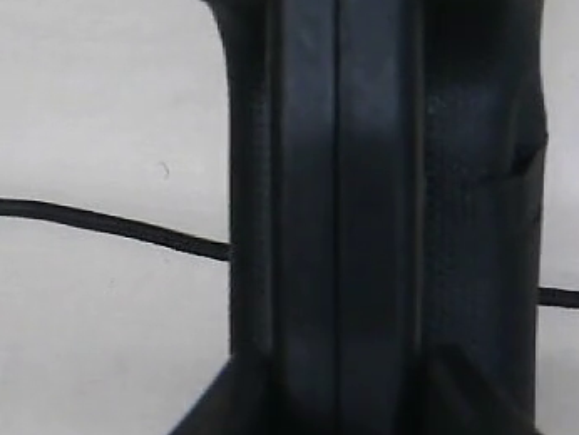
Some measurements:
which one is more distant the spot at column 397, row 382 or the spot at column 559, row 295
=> spot at column 559, row 295
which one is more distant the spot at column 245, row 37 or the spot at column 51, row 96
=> spot at column 51, row 96
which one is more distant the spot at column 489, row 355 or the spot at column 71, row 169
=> spot at column 71, row 169
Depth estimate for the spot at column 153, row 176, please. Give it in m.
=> 0.345
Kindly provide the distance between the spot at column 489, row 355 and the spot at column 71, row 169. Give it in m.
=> 0.249
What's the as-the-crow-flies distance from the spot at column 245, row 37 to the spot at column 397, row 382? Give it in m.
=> 0.061
